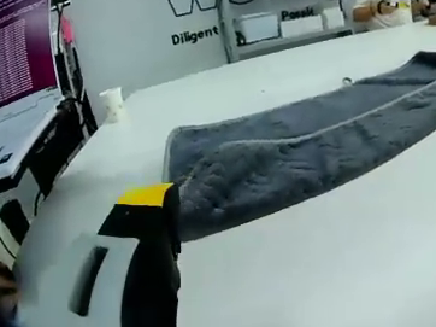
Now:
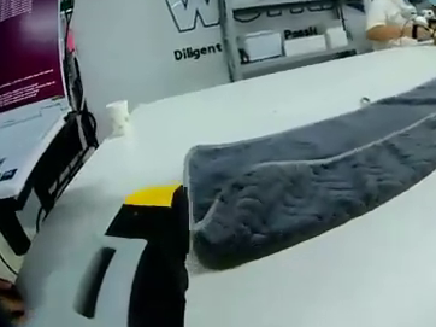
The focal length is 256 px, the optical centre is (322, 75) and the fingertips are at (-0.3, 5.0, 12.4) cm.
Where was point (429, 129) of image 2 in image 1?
[403, 110]
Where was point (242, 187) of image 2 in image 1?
[210, 164]
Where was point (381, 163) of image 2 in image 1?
[345, 144]
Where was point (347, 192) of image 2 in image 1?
[308, 171]
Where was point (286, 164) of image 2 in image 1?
[253, 143]
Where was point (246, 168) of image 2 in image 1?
[217, 147]
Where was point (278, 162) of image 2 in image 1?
[246, 141]
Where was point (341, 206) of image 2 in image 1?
[300, 185]
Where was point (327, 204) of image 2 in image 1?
[287, 182]
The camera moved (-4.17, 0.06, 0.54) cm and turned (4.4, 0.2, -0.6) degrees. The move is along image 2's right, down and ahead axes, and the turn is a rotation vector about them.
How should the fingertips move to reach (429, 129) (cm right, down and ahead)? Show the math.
Match in image 1: (403, 110)
Lens distortion: too large to triangulate
Depth ≈ 33.9 cm
Right of the camera ≈ 15.3 cm
Down from the camera ≈ 7.8 cm
From the fingertips = (right, down, depth) - fingertips = (15.3, 7.8, 33.9) - (-0.3, 5.0, 12.4) = (15.6, 2.8, 21.5) cm
Between the fingers? no
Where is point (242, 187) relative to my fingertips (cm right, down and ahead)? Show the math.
Match in image 1: (210, 164)
Lens distortion: too large to triangulate
Depth ≈ 22.7 cm
Right of the camera ≈ -7.9 cm
Down from the camera ≈ 11.1 cm
From the fingertips = (right, down, depth) - fingertips = (-7.9, 11.1, 22.7) - (-0.3, 5.0, 12.4) = (-7.6, 6.1, 10.3) cm
Between the fingers? no
